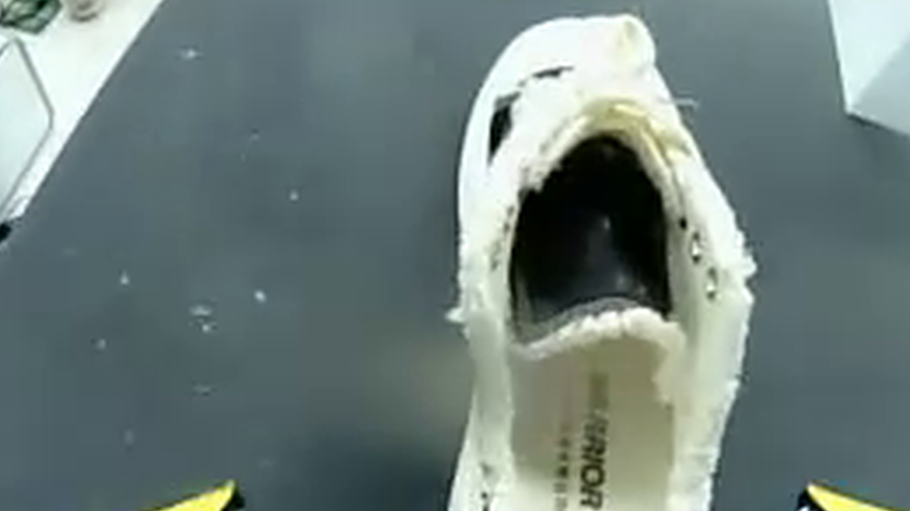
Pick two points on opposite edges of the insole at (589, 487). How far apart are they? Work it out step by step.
True span ~ 4.7 cm
Edge pixels: (520, 480), (666, 496)
Apparent span = sqrt((666 - 520)**2 + (496 - 480)**2) = 147 px
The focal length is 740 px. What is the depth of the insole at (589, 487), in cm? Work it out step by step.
Depth = focal length * true span / apparent span = 740 * 4.7 / 147 = 23.7 cm
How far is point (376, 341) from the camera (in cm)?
27.9
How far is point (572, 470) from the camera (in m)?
0.232
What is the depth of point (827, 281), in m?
0.336
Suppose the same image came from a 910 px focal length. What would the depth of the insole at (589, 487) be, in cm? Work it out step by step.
Depth = focal length * true span / apparent span = 910 * 4.7 / 147 = 29.1 cm
